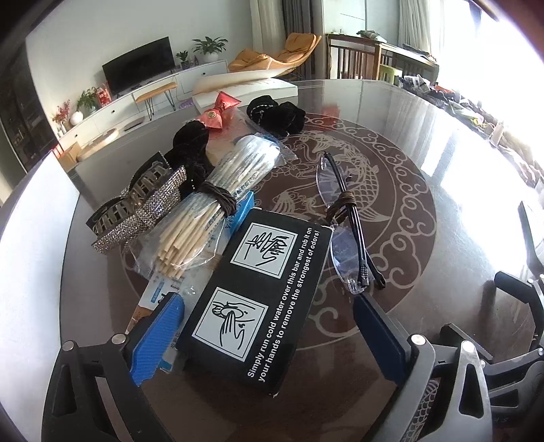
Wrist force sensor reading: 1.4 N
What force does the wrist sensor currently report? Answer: The wrist sensor reports a force of 1.4 N.
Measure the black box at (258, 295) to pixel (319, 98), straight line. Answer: Around 41 centimetres
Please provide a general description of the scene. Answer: A cluster of assorted items, including a black box with white drawings and text, rests on a dark, glossy table with curved grain patterns. Black gripper parts are visible along the lower edge of the view. The background shows a bright room with a television, potted plants and a tan chair.
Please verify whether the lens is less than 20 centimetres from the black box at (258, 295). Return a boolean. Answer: True
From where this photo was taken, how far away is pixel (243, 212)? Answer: Around 14 centimetres
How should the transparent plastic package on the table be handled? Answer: Grip it gently to avoid crushing it.
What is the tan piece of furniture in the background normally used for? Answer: It is a chair, which is normally used for sitting.
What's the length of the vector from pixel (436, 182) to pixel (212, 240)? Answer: Around 26 centimetres
